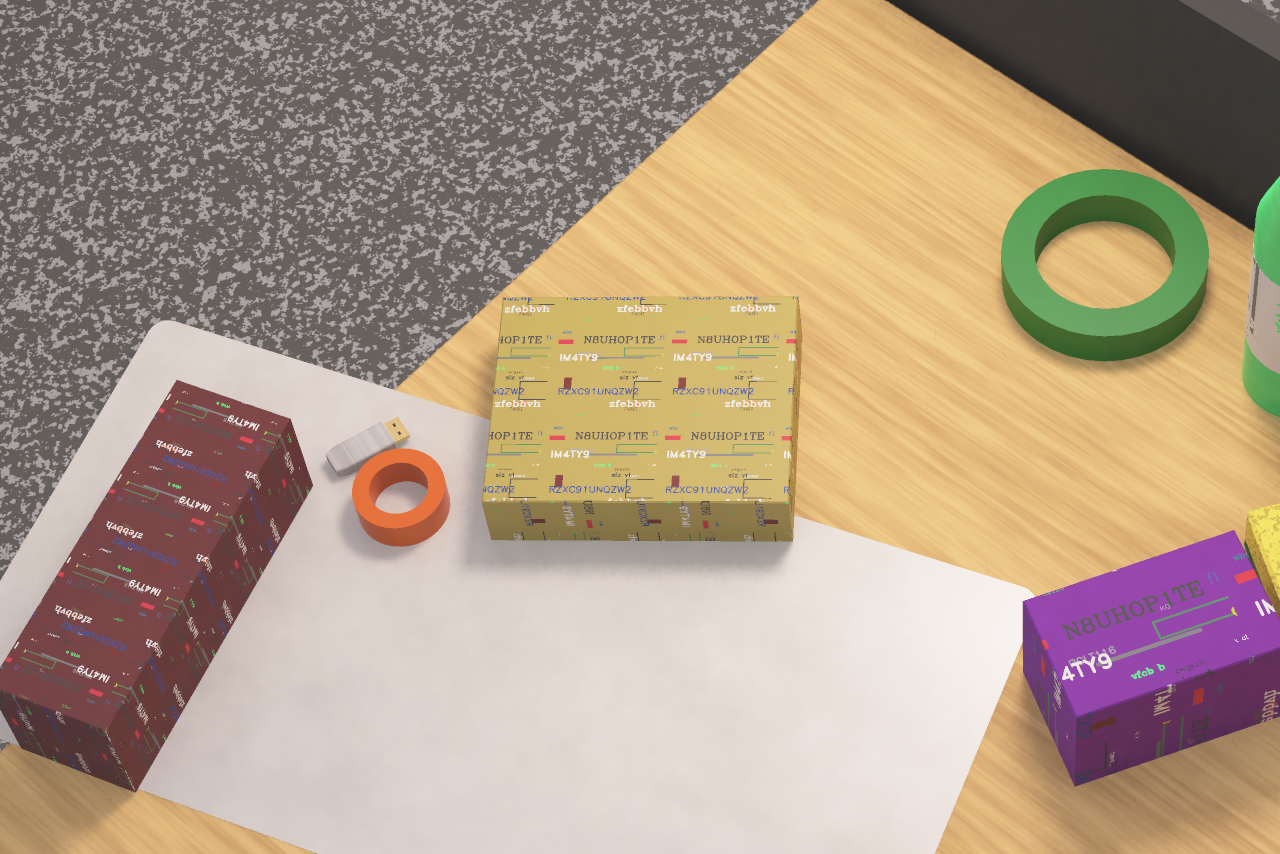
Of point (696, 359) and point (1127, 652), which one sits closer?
point (1127, 652)

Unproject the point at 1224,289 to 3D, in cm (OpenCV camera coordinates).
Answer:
(31.9, -7.5, 182.7)

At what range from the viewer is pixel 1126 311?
179.7 cm

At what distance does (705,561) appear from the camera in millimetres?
1765

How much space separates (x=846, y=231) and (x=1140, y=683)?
1.208 ft

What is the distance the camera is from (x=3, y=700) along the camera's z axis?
1.69 metres

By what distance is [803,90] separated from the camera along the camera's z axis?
6.335ft

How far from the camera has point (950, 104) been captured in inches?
75.39

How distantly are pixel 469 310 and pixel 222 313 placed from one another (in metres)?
0.20

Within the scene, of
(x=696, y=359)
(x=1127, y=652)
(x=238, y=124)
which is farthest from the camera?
(x=238, y=124)

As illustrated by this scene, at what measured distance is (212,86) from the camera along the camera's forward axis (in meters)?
2.88

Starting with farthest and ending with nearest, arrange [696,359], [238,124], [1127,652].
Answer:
[238,124] → [696,359] → [1127,652]

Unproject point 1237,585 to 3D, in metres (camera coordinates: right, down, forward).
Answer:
(0.293, 0.078, 1.642)

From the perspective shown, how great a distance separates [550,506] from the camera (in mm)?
1751

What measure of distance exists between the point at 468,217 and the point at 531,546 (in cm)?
103.1

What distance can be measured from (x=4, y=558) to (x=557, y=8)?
68.2 cm

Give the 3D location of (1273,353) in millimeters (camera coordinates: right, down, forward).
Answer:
(328, -38, 1735)

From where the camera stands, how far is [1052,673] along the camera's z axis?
1.63 meters

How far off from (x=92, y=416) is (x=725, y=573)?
1.07 m

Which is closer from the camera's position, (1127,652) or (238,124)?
(1127,652)

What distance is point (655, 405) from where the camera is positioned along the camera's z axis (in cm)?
177.4

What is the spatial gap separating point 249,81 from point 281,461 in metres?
1.17
